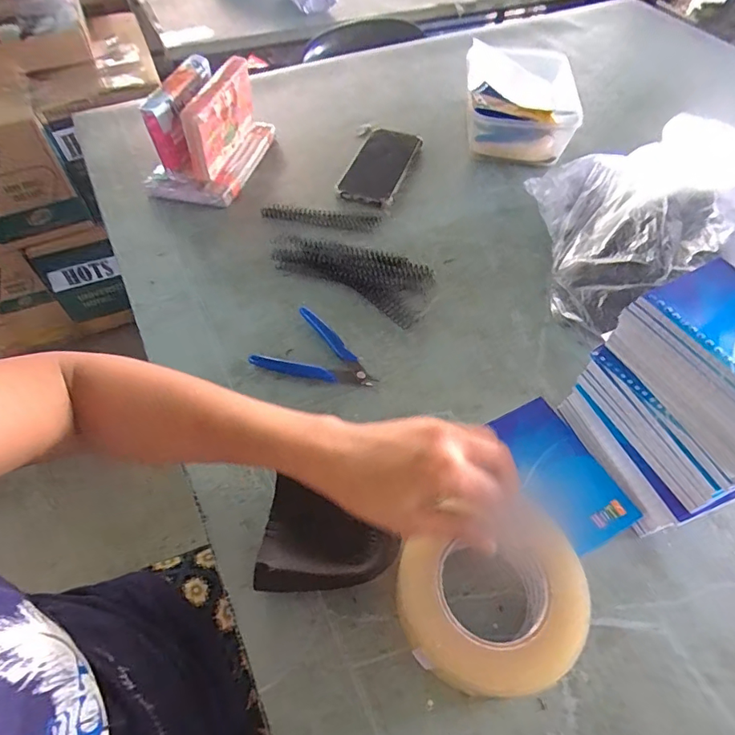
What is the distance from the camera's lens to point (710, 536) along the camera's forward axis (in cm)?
41.1

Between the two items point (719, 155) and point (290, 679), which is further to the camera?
point (719, 155)

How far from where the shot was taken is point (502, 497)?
286 mm

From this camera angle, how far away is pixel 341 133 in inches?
30.24

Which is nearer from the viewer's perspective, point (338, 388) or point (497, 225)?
point (338, 388)

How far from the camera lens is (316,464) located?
0.289 meters

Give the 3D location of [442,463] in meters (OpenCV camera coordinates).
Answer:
(0.041, 0.053, 0.265)

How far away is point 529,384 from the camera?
503mm

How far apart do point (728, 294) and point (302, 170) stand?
1.895ft

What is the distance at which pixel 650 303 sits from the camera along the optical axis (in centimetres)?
32.0

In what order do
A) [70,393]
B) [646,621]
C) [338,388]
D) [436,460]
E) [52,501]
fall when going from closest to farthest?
[436,460]
[70,393]
[646,621]
[338,388]
[52,501]

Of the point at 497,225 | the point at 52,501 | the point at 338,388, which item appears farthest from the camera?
the point at 52,501

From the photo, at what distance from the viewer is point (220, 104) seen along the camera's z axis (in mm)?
660

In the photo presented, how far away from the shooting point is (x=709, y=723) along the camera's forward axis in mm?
335

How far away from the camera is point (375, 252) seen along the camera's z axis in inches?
23.62

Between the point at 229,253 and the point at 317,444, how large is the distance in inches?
16.45

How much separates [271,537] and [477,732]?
0.657 ft

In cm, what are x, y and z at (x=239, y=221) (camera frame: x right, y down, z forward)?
(-17.7, -20.1, 66.7)

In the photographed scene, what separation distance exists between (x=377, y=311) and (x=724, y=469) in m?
0.350

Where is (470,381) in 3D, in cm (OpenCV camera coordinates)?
(10.6, 1.4, 49.7)

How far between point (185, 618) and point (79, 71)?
1526 millimetres

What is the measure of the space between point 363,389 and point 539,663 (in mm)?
273

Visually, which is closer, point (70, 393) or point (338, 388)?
point (70, 393)
